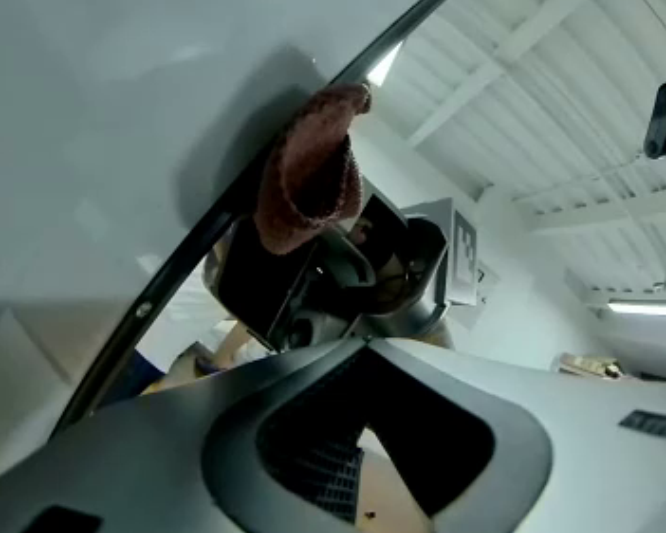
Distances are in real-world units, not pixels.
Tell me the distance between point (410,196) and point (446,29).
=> Around 4.9 ft, point to point.
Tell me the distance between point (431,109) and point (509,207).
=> Around 4.2 ft, point to point.
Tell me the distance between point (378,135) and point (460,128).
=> Around 2.5 ft, point to point.
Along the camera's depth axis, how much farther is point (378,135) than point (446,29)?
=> That's about 3.8 ft.
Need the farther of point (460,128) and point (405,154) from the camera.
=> That's point (405,154).
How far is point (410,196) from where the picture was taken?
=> The depth is 8.3 ft.
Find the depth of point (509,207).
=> 8.2 ft from the camera.
